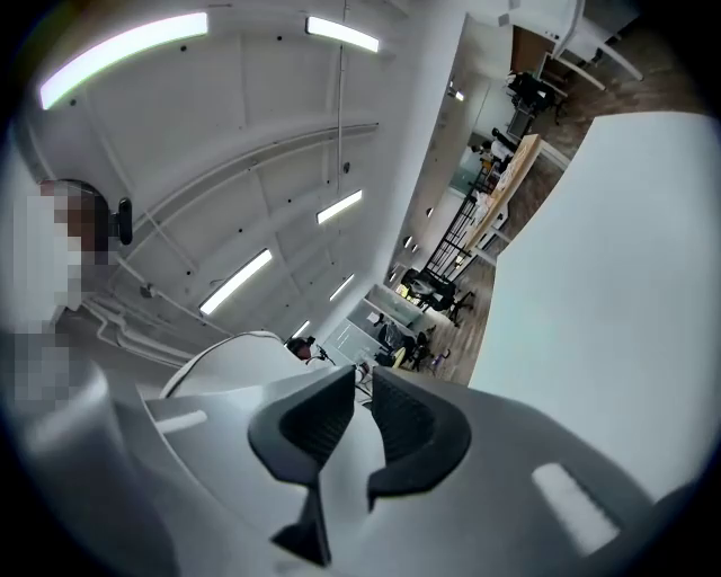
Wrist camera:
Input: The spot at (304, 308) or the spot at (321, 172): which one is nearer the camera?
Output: the spot at (321, 172)
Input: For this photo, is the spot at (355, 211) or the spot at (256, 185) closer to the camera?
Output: the spot at (256, 185)
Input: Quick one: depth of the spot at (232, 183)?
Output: approx. 1.69 m
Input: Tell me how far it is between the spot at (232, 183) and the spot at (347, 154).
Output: approx. 2.25 m
